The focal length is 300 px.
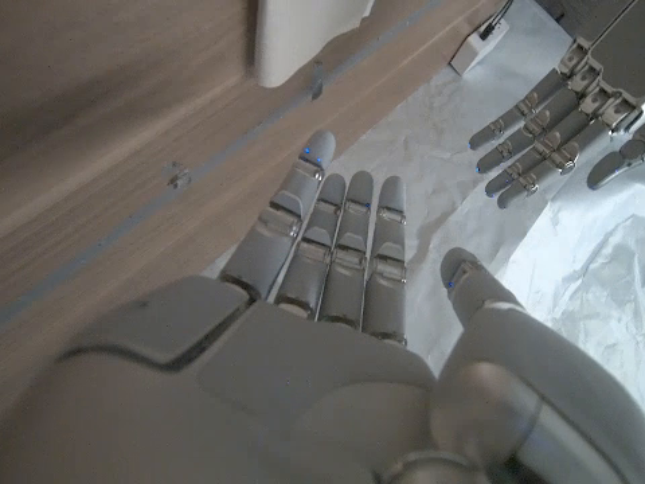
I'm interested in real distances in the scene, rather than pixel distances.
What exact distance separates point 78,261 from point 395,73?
471 millimetres

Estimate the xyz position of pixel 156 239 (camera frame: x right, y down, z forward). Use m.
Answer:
(-0.170, -0.001, 0.338)

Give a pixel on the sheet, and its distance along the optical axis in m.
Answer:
[308, 34], 0.252 m

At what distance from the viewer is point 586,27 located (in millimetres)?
220

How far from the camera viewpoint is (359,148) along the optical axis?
61.3 cm

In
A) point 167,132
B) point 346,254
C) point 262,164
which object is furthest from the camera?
point 262,164

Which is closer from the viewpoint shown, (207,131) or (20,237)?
(20,237)

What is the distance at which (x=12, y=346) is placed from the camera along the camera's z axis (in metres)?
0.299

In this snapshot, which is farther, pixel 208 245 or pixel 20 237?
pixel 208 245

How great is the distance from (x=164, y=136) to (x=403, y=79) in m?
0.458

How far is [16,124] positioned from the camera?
16.2 cm

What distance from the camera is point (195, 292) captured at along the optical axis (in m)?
0.078

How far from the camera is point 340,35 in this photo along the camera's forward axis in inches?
11.64

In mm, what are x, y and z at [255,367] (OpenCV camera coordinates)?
(-13, 24, 62)

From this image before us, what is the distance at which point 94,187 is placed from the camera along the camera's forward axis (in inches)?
8.85

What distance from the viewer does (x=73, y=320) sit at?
13.47 inches

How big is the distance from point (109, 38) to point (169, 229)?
20.9 cm

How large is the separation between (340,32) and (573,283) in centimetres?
64.4
